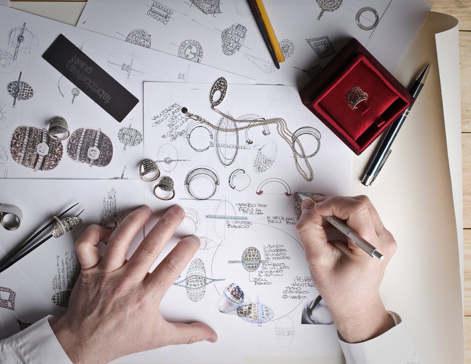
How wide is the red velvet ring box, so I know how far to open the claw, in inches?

3.1 in.

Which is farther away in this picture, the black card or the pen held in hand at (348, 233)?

The black card.

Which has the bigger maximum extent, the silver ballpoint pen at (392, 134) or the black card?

The silver ballpoint pen.

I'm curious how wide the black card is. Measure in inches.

1.2 in.

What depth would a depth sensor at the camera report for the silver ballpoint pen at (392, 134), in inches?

14.6 in.

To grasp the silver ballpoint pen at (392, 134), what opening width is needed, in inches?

0.4 in.

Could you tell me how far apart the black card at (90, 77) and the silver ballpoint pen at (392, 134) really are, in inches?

12.3 in.

